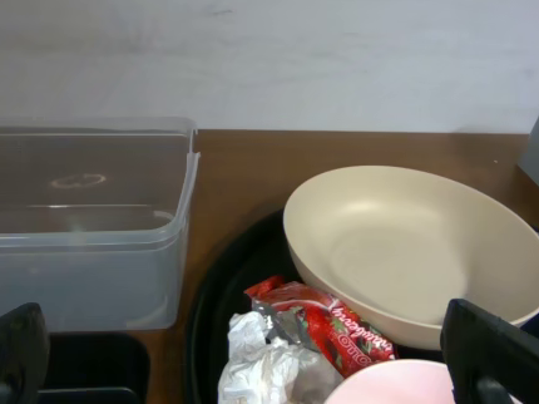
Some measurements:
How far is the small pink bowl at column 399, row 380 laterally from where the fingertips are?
Right by 3.1 in
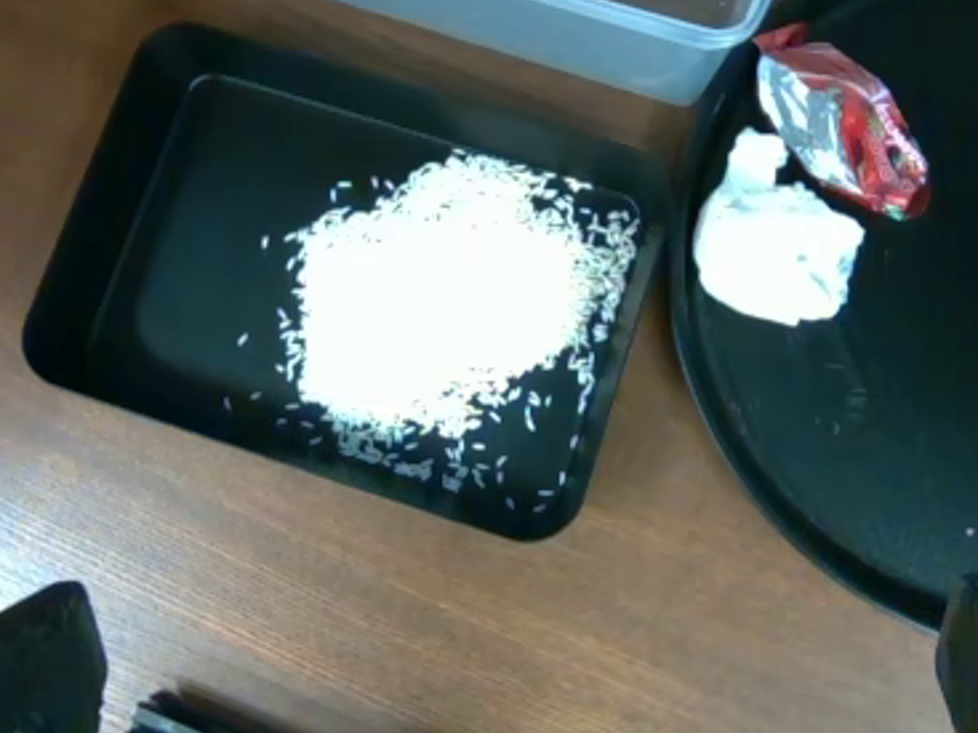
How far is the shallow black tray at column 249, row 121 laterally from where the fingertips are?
Left by 5.7 in
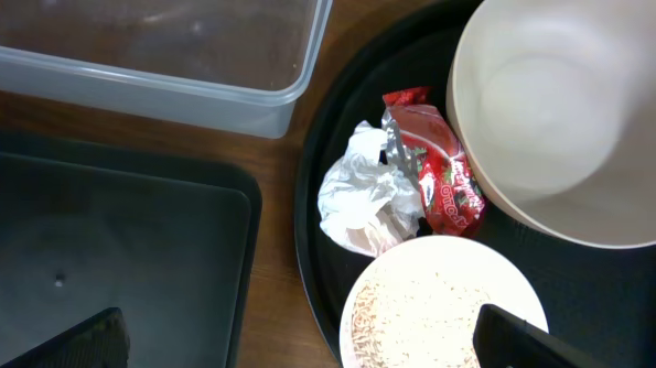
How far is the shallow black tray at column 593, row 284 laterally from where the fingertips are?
Right by 8.7 in
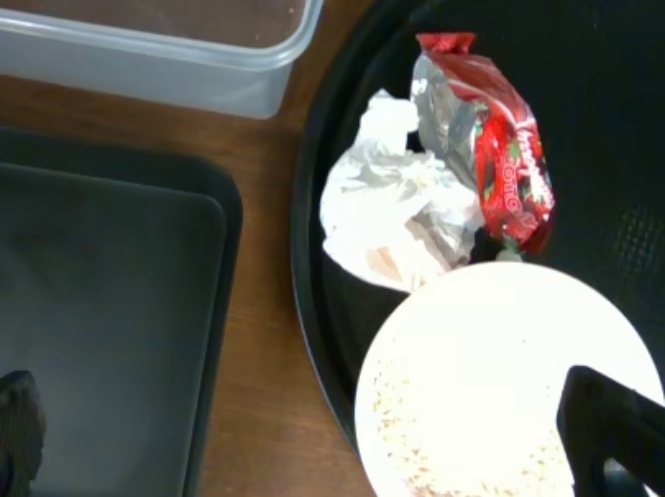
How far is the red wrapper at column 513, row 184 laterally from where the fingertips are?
Right by 3.6 in
